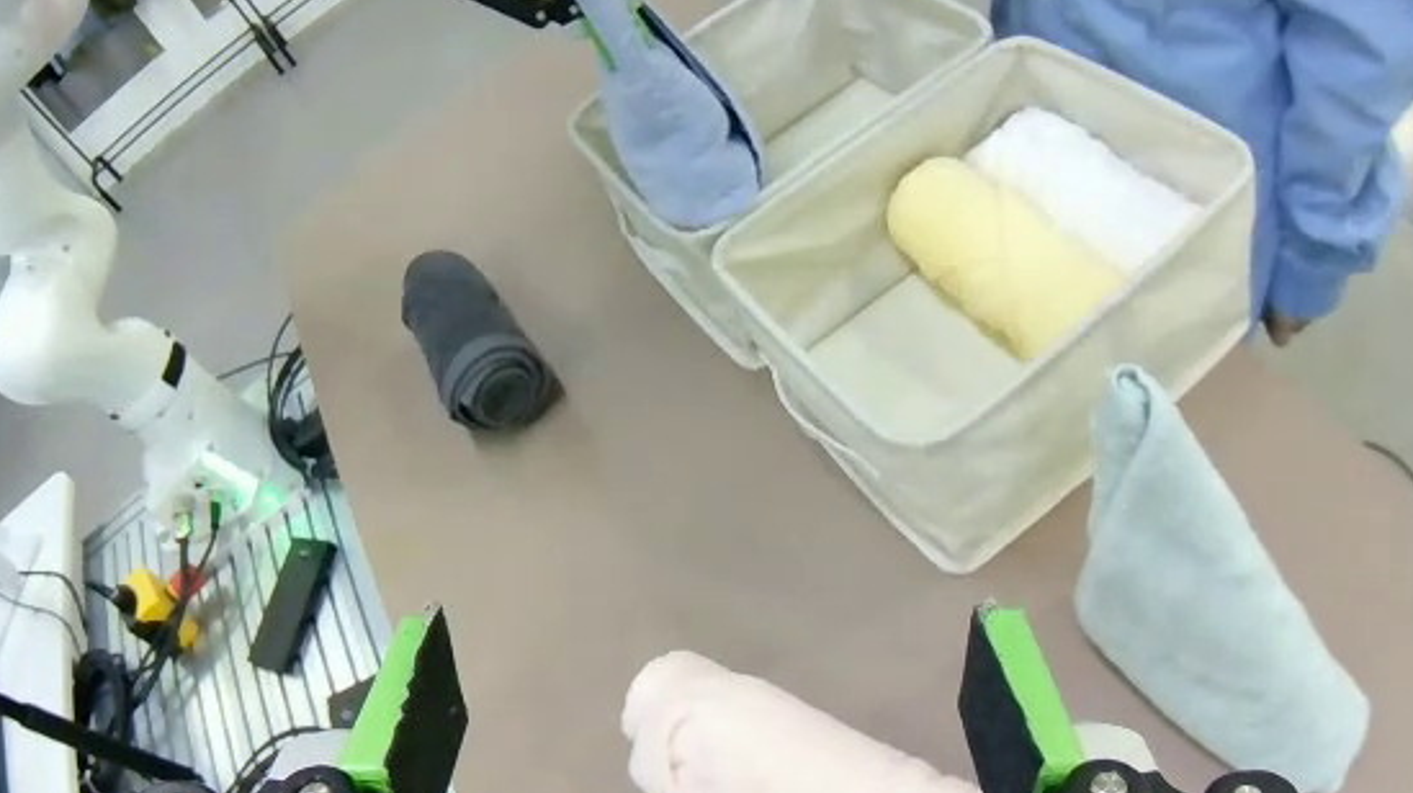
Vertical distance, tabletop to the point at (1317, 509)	0mm
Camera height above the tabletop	528mm
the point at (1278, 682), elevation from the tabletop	70mm
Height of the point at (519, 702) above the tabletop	0mm
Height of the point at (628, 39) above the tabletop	271mm
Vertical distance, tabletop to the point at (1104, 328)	129mm
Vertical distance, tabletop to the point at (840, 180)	116mm
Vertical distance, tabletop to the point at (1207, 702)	47mm
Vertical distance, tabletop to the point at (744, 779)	73mm
